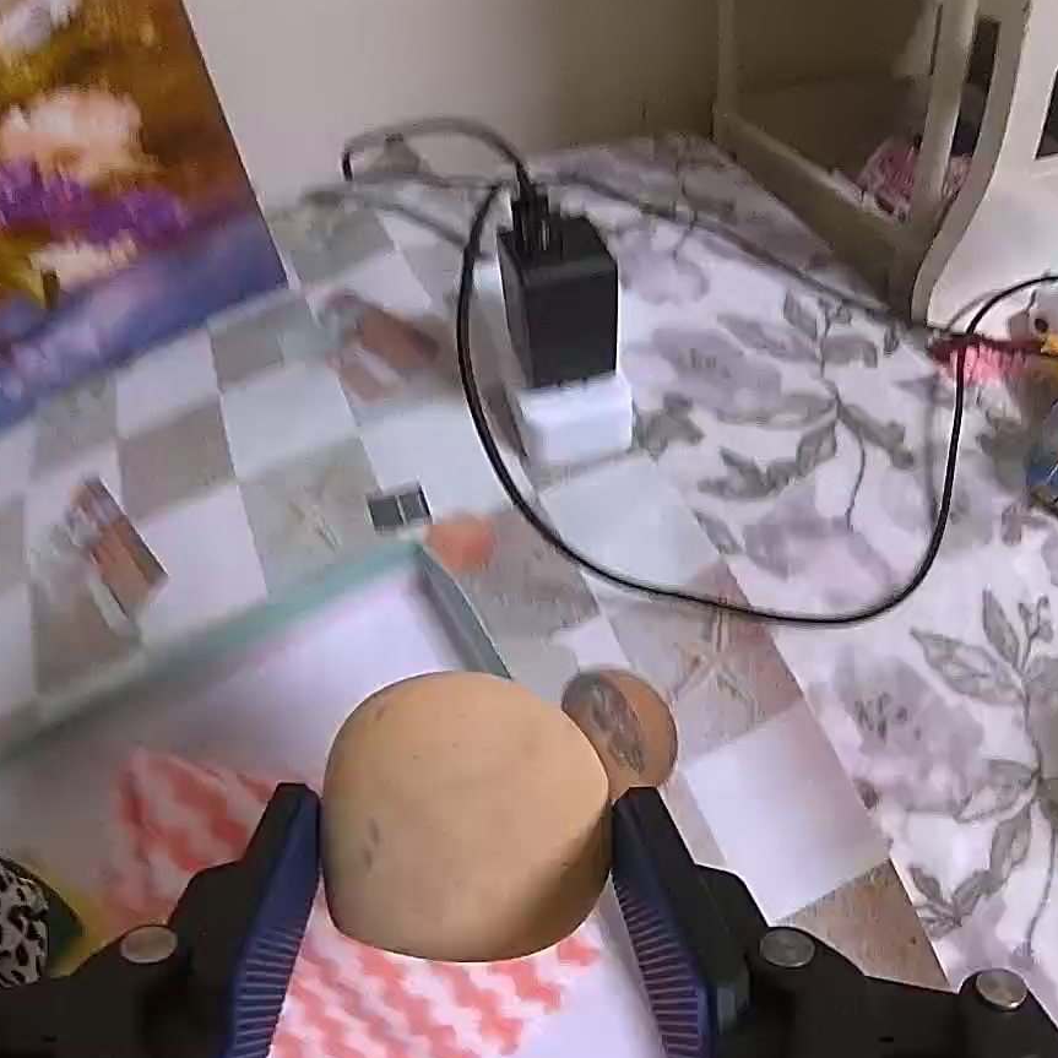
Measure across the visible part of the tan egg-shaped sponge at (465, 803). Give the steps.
Physical span ≈ 4.7 cm
Opposite edges: (465, 672), (465, 960)
Span in pixels = 960 - 672 = 288 px
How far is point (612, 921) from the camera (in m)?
0.23
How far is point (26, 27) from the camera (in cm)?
26.0
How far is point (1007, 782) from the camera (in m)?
0.23
